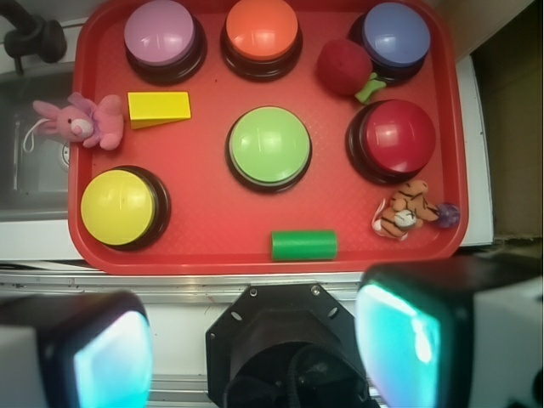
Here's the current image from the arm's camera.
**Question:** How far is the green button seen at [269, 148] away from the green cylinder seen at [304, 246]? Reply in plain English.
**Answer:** Straight-line distance, the green button to the green cylinder: 9.7 cm.

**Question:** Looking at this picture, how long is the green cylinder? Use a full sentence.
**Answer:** Judging from the image, the green cylinder is about 6.2 cm long.

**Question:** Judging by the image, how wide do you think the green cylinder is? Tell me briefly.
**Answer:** Edge to edge, the green cylinder spans 2.8 cm.

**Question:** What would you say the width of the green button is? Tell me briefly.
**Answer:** The green button is approximately 8.0 cm in width.

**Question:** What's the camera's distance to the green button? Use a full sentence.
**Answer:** From the viewpoint of this photo, the green button is 26.0 cm away.

